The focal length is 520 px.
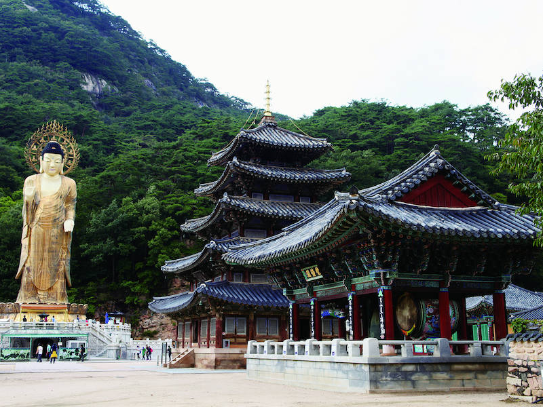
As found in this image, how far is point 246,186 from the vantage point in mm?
28182

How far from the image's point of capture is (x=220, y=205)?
26.9 m

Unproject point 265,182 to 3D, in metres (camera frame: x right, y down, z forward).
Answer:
(-0.32, -1.17, 28.58)

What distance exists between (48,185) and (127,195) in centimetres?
1664

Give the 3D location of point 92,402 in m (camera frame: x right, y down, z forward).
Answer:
(-4.35, 4.85, 12.68)

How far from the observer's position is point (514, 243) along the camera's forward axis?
14429mm

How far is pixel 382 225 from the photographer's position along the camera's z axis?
1304 centimetres

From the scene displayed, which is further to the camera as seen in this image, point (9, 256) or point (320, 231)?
point (9, 256)

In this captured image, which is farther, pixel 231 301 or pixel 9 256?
pixel 9 256

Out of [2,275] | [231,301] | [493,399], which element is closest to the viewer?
[493,399]

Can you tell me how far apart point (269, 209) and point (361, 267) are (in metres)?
12.7

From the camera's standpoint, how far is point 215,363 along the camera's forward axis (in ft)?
82.6

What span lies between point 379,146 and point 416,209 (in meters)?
46.4

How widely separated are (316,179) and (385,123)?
122ft

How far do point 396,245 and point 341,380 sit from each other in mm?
3859

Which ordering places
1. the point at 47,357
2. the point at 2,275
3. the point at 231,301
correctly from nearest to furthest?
the point at 231,301
the point at 47,357
the point at 2,275

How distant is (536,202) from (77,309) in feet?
114

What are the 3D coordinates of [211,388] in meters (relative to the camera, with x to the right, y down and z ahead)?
(-1.85, 5.71, 16.15)

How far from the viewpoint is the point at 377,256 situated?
1404 cm

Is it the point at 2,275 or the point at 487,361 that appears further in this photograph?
the point at 2,275

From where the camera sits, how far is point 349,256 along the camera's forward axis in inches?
597

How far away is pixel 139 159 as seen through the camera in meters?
57.9

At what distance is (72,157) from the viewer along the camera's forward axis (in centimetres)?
4219
